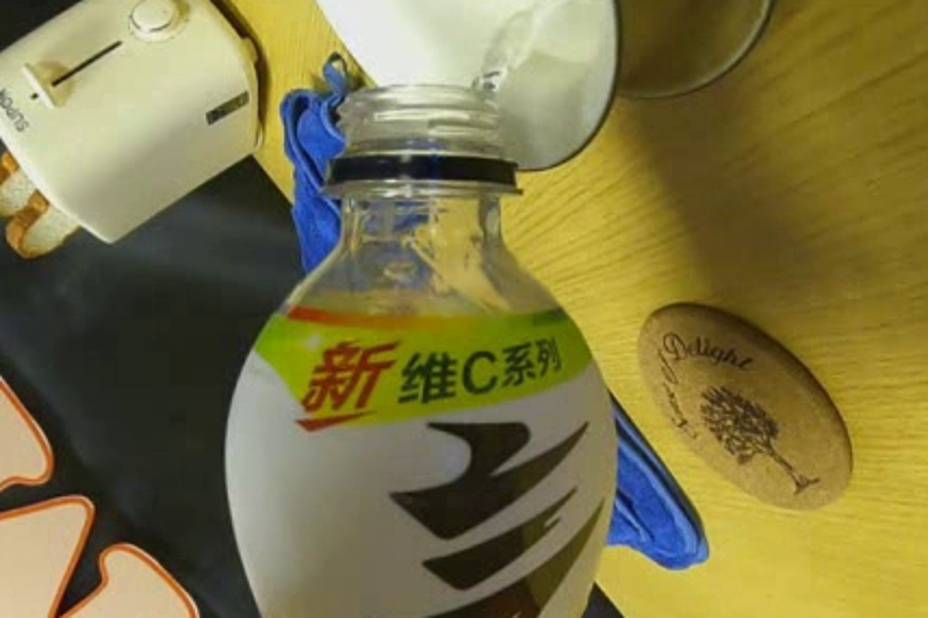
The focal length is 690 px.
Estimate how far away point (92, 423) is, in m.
0.620
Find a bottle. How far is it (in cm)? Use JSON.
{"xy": [423, 404], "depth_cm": 8.5}
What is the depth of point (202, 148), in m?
0.437
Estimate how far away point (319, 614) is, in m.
0.093
